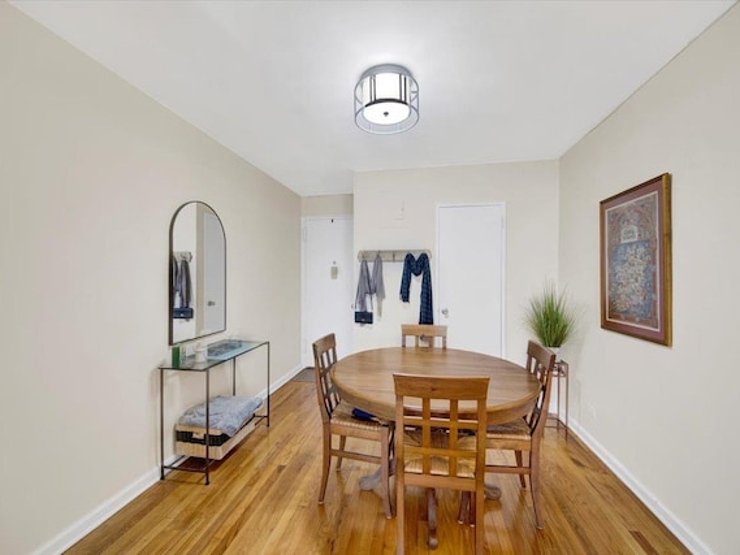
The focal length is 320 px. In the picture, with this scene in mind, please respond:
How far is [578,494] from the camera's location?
2.03 m

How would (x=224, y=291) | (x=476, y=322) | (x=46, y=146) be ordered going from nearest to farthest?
(x=46, y=146), (x=224, y=291), (x=476, y=322)

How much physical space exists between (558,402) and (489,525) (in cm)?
157

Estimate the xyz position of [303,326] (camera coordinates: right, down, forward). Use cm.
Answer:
(-96, 72, 465)

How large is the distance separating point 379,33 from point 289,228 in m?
2.99

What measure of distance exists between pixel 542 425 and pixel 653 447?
833mm

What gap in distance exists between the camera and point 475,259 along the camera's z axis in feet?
11.4

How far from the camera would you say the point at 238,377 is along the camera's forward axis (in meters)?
3.13

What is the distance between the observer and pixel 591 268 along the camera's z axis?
2.68 meters

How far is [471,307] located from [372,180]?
1788 mm

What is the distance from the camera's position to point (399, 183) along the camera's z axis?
3.60 metres

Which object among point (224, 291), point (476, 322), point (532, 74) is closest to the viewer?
point (532, 74)

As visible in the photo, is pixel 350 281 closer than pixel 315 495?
No

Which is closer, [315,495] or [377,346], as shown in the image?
[315,495]

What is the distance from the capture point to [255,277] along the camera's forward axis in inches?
136

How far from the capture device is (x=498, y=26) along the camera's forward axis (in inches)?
60.9

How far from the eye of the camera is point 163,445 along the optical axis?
2.18 meters

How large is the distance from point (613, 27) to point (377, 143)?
1.75 metres

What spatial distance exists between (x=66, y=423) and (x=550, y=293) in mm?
3805

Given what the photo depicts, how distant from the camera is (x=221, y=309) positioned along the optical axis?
2.88m

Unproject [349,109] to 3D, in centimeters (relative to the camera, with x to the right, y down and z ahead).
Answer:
(-15, -120, 231)

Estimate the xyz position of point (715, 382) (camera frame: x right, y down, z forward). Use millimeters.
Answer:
(1647, 503, 1548)
